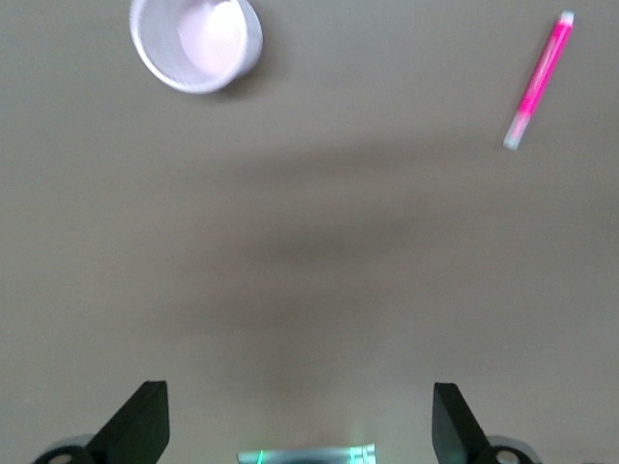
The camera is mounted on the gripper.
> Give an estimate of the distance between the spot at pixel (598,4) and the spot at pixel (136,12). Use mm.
Estimated: 408 mm.
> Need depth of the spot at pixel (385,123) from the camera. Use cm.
It's about 45.3 cm away.
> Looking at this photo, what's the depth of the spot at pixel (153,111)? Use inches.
Close to 18.1 in.
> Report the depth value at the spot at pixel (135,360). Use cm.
It's roughly 58.3 cm from the lens.
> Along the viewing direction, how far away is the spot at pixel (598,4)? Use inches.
About 15.7 in.
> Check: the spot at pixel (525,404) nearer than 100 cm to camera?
Yes.
